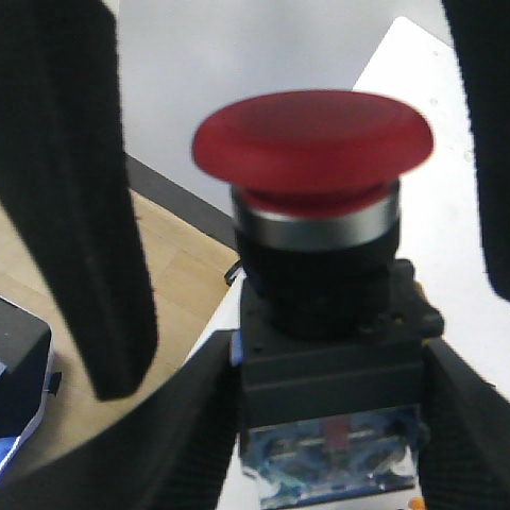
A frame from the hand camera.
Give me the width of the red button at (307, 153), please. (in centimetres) 3.6 cm
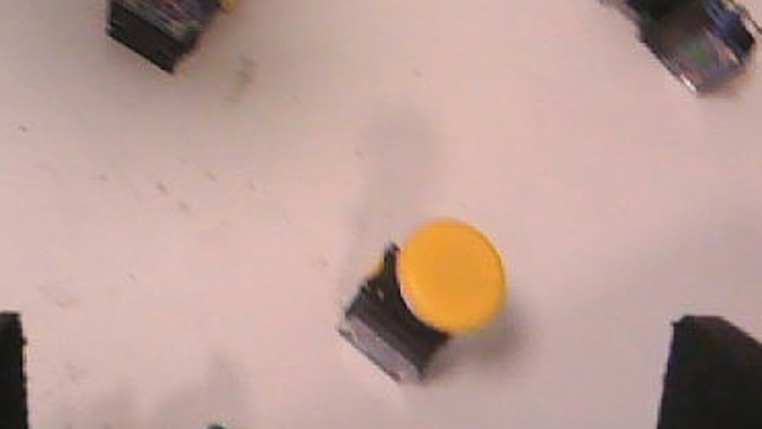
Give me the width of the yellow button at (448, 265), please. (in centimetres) 3.6 cm
